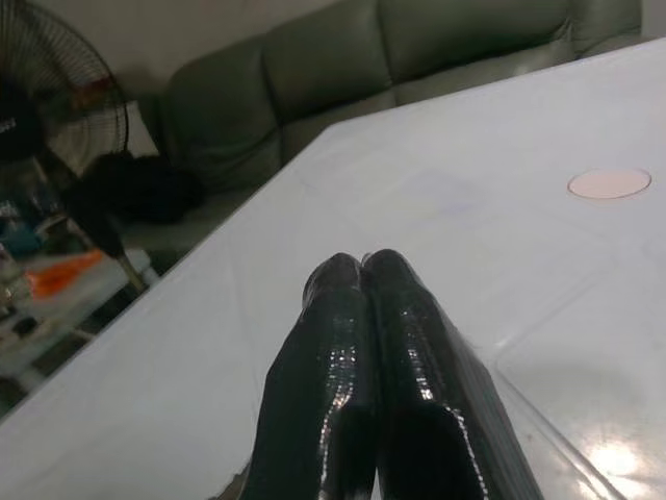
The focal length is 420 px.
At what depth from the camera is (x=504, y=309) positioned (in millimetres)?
220

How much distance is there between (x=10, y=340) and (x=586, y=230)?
4.311 ft

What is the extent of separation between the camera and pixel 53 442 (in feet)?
0.83

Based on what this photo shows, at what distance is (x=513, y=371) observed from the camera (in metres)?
0.19

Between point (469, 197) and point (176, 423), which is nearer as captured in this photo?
point (176, 423)

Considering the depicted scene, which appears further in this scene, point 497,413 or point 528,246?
point 528,246

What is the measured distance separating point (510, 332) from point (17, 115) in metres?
0.92

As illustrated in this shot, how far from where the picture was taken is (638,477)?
5.41 inches

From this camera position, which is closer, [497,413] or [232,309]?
[497,413]

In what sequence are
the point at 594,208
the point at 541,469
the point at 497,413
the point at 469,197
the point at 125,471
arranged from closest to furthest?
the point at 497,413
the point at 541,469
the point at 125,471
the point at 594,208
the point at 469,197

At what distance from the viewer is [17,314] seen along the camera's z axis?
4.005 feet

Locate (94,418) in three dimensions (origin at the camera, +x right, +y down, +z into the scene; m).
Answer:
(-0.150, 0.107, 0.259)

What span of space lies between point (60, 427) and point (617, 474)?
11.63 inches

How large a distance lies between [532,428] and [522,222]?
0.16m

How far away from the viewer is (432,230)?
31.7cm

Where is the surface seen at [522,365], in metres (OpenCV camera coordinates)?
(0.083, 0.053, 0.188)

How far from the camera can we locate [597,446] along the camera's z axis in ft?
0.49

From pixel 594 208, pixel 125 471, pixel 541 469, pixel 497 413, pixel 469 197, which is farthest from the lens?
pixel 469 197

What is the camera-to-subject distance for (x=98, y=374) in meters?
0.30

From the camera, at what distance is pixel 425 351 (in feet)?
0.20

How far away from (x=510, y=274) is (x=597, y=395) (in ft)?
0.29

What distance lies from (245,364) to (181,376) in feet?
0.15

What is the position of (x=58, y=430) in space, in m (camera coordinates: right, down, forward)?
(-0.173, 0.115, 0.261)
